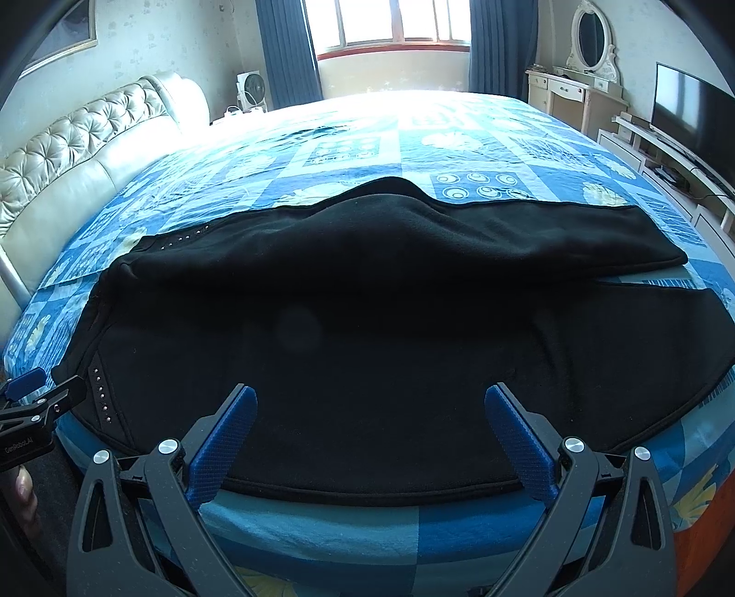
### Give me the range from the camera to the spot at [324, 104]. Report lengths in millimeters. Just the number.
1068

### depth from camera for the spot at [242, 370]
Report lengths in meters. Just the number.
0.186

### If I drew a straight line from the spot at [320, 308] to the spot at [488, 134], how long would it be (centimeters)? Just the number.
60.3

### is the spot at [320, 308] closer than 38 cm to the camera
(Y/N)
Y

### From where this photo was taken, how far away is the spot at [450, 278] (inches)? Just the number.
8.1

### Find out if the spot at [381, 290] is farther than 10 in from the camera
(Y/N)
N

